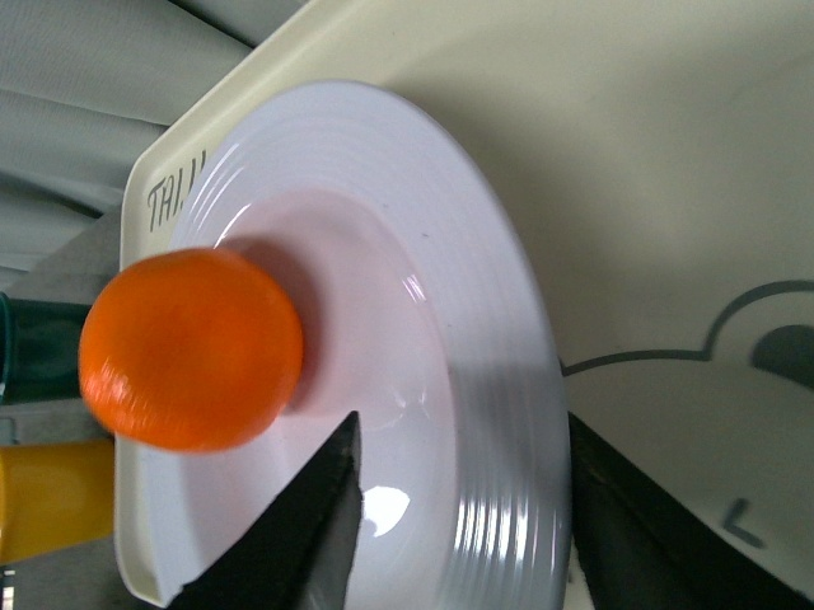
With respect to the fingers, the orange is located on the left.
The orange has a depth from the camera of 5.7 inches.
